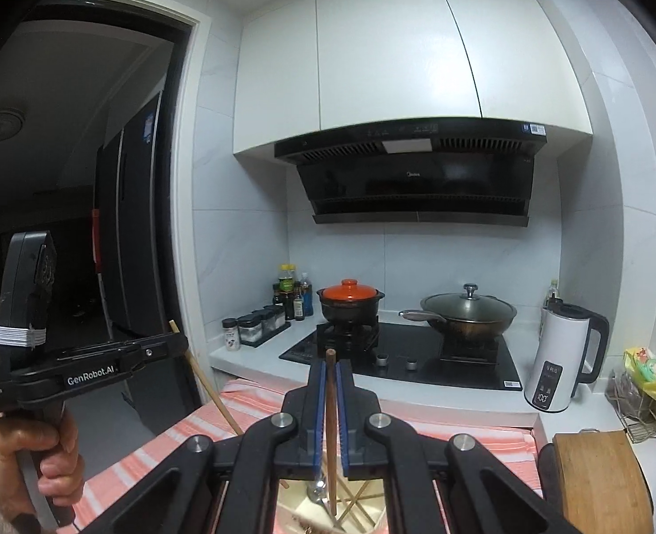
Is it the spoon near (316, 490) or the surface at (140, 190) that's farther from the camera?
That's the surface at (140, 190).
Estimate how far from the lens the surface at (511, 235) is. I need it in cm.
91.2 centimeters, roughly.
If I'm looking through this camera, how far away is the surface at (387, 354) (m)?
0.837 meters or so.
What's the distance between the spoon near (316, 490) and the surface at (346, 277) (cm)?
~96.9 centimeters
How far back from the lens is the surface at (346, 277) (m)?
Roughly 1.247 meters.
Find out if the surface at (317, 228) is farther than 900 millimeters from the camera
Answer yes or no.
Yes
